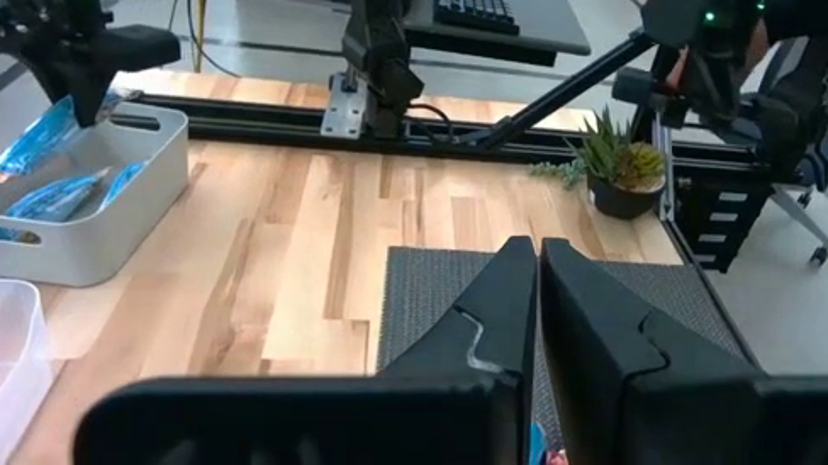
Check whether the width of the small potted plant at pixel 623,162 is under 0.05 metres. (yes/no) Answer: No.
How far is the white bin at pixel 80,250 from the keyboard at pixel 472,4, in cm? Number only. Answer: 76.0
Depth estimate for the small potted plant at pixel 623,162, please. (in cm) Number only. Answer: 67.7
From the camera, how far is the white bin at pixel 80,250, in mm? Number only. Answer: 460
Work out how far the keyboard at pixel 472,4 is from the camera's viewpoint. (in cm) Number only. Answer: 104.0
